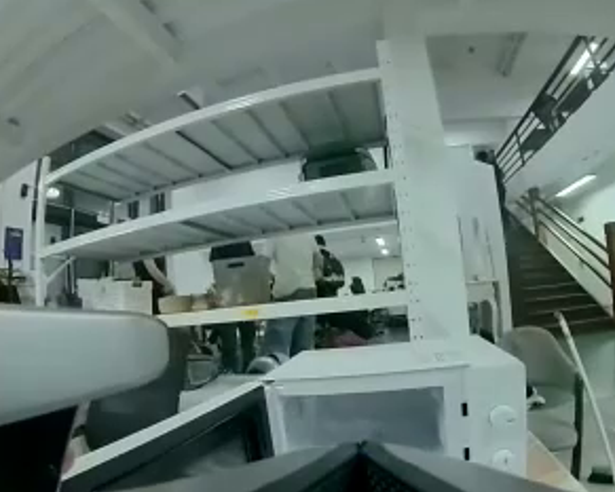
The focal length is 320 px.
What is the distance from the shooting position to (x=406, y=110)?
1.505 metres

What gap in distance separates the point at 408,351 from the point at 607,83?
3.854 metres

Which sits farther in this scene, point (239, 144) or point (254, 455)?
point (239, 144)

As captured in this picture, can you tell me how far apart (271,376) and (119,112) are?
278.9cm

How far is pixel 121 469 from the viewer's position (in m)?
0.247

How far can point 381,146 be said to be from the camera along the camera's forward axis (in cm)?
171.6

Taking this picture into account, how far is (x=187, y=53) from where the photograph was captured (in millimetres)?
2123

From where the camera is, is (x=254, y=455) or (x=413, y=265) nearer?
(x=254, y=455)

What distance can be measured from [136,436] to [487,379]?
0.456 m

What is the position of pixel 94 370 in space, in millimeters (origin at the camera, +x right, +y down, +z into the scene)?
(-62, 33, 81)

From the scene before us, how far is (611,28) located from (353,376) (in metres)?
2.677

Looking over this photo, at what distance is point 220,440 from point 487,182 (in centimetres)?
361.4

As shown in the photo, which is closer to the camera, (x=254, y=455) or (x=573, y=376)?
(x=254, y=455)

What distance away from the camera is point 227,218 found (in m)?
1.450

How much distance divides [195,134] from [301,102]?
0.526 meters

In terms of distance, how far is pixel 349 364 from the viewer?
0.546 meters

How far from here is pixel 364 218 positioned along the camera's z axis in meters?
1.662

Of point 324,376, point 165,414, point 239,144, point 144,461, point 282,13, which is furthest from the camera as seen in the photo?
point 282,13

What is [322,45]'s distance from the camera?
1.989m

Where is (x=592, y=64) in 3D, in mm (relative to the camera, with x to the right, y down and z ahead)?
(3430, -2476, 2809)

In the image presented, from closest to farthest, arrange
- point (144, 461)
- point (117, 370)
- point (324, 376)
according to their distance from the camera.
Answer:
point (117, 370), point (144, 461), point (324, 376)

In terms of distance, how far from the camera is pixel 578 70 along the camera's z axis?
10.330 feet

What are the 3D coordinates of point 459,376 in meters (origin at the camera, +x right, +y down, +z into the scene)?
(0.227, 0.198, 0.418)
